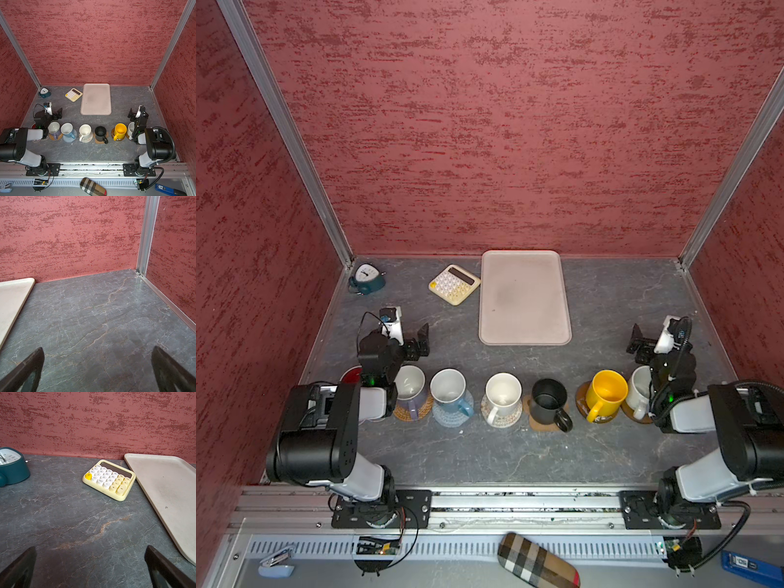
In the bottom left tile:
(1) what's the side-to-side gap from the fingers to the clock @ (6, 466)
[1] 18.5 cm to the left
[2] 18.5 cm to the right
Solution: 1
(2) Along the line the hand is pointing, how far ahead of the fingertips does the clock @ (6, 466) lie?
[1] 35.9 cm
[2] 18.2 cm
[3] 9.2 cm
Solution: 2
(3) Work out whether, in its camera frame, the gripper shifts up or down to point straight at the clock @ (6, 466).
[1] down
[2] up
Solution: 2
